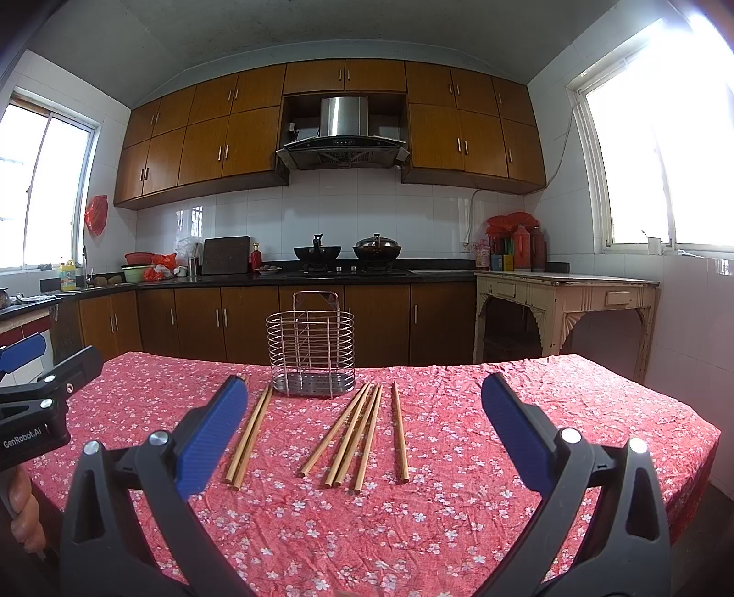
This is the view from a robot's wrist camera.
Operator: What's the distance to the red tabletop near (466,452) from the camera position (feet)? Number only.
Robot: 1
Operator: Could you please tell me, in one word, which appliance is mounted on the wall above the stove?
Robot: Hood
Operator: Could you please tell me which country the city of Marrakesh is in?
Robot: Marrakesh is in Morocco.
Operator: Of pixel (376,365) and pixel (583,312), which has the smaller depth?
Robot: pixel (583,312)
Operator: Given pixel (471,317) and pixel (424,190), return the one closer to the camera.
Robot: pixel (471,317)
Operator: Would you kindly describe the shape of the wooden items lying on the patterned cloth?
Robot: They are long, thin, straight sticks.
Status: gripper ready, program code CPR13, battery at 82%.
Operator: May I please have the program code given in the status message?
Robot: The code is CPR13.
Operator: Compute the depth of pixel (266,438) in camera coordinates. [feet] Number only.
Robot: 1
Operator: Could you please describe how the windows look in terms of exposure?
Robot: The windows are very bright and look overexposed.
